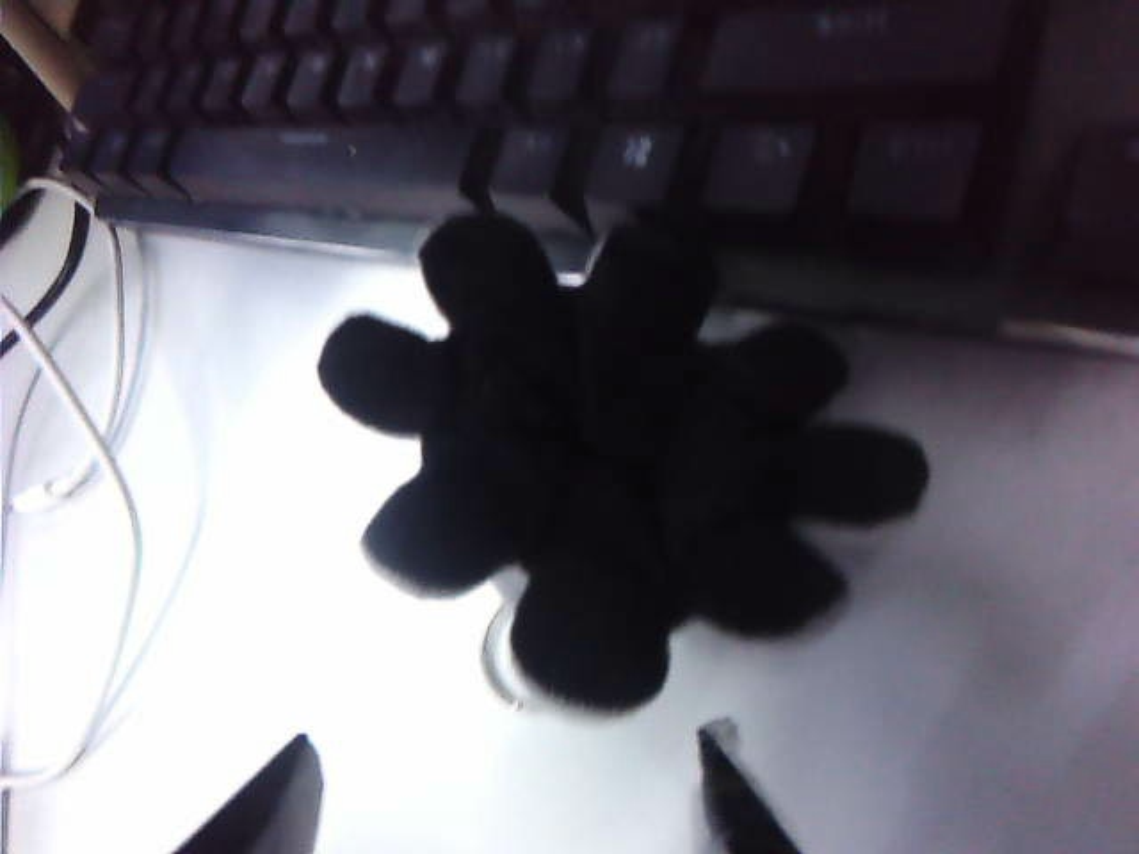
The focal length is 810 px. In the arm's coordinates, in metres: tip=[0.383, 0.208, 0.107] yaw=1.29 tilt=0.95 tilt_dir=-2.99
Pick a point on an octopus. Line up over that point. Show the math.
Octopus: pixel (605, 463)
Where the gripper would land: (724, 712)
Gap right in the image: about -0.001 m
Gap up in the image: about 0.038 m
Image right, in the arm's axes = (cos(yaw), sin(yaw)) = (cos(1.29), sin(1.29)) = (0.277, 0.961)
Image up, in the arm's axes = (-sin(yaw), cos(yaw)) = (-0.961, 0.277)
Move = gap right * image right + gap up * image up = -0.001 * (0.277, 0.961) + 0.038 * (-0.961, 0.277) = (-0.037, 0.010) m
Goal = tip + move = (0.383, 0.208) + (-0.037, 0.010) = (0.346, 0.218) m
Distance to move = sqrt((-0.037)^2 + 0.010^2) = 0.038 m
Lined up already (within 0.02 m)? 0.038 >= 0.02, so no
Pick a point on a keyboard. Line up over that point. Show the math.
Keyboard: pixel (588, 123)
Where the gripper would land: (724, 712)
Gap right in the image: about -0.007 m
Gap up in the image: about 0.104 m
Image right, in the arm's axes = (cos(yaw), sin(yaw)) = (cos(1.29), sin(1.29)) = (0.277, 0.961)
Image up, in the arm's axes = (-sin(yaw), cos(yaw)) = (-0.961, 0.277)
Move = gap right * image right + gap up * image up = -0.007 * (0.277, 0.961) + 0.104 * (-0.961, 0.277) = (-0.102, 0.022) m
Goal = tip + move = (0.383, 0.208) + (-0.102, 0.022) = (0.281, 0.230) m
Distance to move = sqrt((-0.102)^2 + 0.022^2) = 0.104 m
Lined up already (within 0.02 m)? 0.104 >= 0.02, so no
